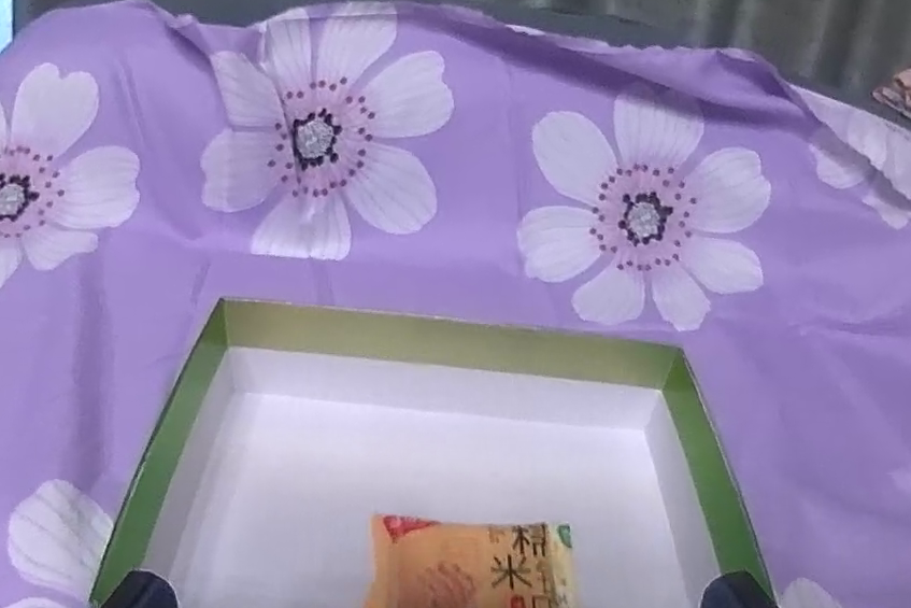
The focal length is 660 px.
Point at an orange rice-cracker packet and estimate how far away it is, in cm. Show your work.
Location: (472, 581)
Endpoints: (372, 580), (574, 588)
Span in the image = √((574 - 372)² + (588 - 580)²) = 202 px
Real span ≈ 8.5 cm
Depth = focal length × real span / span in the image = 660 × 8.5 / 202 = 27.8 cm
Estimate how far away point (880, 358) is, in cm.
52.0
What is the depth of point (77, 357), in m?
0.388
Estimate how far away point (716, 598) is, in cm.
10.4
